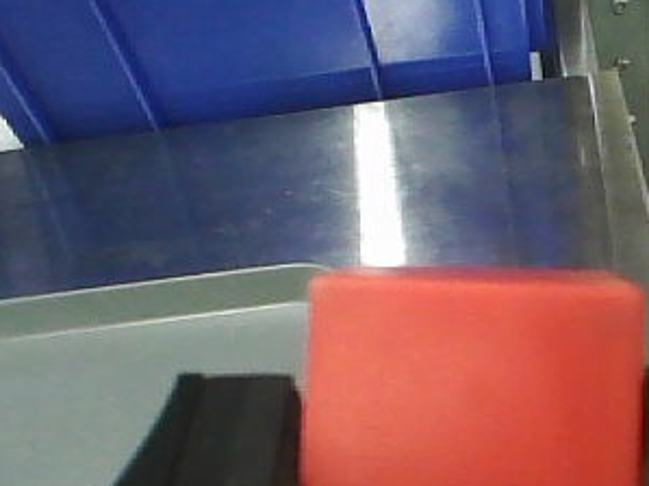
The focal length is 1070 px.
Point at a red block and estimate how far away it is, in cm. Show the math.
Pixel: (469, 465)
Endpoints: (303, 446), (639, 455)
Size in the image = √((639 - 303)² + (455 - 446)²) = 336 px
Real size ≈ 3.3 cm
Depth = focal length × real size / size in the image = 1070 × 3.3 / 336 = 10.5 cm
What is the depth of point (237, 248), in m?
0.516
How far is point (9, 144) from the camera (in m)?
0.665
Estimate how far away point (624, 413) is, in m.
0.103
